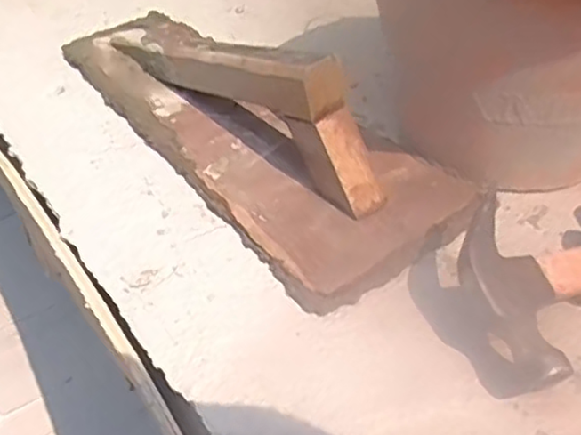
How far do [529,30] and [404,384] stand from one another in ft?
0.661

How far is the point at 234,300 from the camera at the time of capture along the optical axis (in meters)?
0.403

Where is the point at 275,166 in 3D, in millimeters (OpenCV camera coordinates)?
(-11, -37, 485)

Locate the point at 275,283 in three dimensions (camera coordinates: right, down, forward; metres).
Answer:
(-0.009, 0.040, 0.410)

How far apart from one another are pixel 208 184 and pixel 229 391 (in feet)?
0.544

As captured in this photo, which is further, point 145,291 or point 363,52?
point 363,52

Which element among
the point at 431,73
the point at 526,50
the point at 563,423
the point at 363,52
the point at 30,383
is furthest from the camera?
the point at 30,383

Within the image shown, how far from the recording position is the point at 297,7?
0.709 meters

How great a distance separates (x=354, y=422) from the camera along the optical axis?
0.338 m

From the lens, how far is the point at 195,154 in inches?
19.46

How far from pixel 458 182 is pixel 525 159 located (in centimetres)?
4.6

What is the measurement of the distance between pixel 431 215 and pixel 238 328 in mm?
149

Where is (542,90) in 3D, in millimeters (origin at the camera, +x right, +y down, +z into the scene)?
(150, -76, 404)

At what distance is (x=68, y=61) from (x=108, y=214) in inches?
9.21

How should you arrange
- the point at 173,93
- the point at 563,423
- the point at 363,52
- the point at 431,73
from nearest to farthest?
the point at 563,423
the point at 431,73
the point at 173,93
the point at 363,52

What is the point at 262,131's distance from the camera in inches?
20.34

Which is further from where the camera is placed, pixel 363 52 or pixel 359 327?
pixel 363 52

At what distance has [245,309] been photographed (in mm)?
398

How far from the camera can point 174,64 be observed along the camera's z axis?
1.758 feet

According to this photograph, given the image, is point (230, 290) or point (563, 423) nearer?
point (563, 423)

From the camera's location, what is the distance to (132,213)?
46.4cm

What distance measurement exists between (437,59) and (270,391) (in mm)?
230

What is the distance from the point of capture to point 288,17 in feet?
2.274
